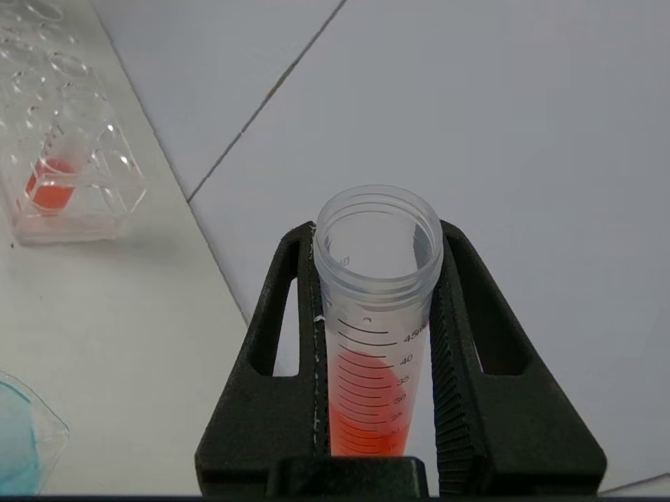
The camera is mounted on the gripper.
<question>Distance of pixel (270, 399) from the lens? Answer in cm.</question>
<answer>7.7 cm</answer>
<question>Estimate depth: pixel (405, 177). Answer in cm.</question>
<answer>35.0 cm</answer>
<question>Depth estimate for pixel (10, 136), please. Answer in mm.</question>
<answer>387 mm</answer>
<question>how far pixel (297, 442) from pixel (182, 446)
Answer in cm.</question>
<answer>31.6 cm</answer>
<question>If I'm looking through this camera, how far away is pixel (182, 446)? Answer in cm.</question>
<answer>34.1 cm</answer>
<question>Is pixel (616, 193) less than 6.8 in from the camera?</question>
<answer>Nope</answer>
